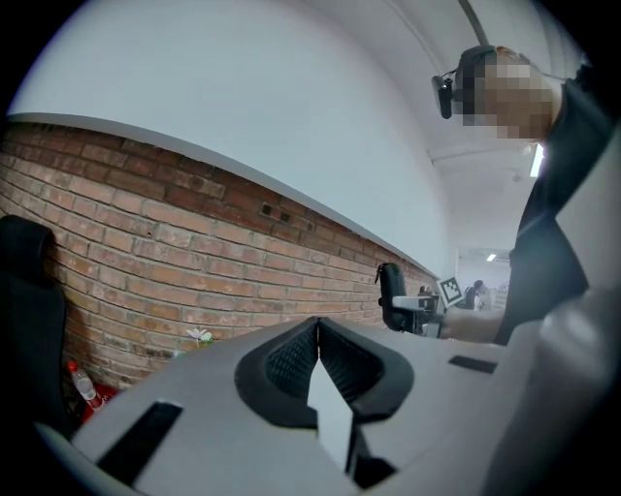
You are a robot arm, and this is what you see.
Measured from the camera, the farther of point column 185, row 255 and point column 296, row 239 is point column 296, row 239.
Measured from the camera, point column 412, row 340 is 65 millimetres away.
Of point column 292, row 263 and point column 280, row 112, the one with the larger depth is point column 292, row 263.
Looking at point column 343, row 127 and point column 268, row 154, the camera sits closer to point column 268, row 154.
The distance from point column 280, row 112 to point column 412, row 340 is 581 millimetres.
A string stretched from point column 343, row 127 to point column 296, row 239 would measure 519 millimetres.
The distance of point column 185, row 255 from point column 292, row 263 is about 379 millimetres.
